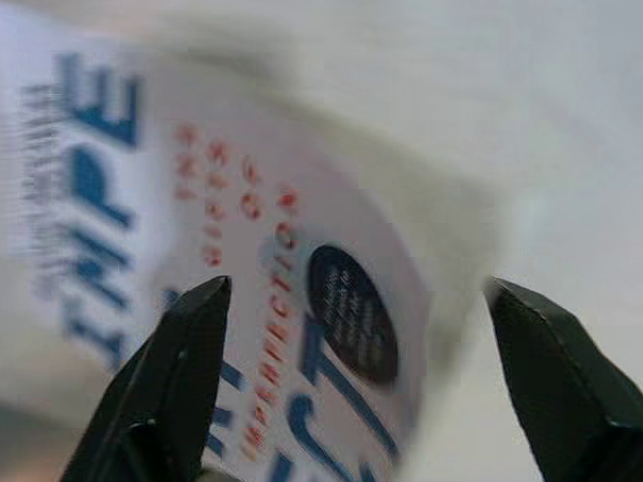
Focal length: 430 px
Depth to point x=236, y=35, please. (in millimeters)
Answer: roughly 149 millimeters
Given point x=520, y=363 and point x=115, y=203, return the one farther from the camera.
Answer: point x=115, y=203
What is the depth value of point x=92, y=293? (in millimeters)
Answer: roughly 174 millimeters
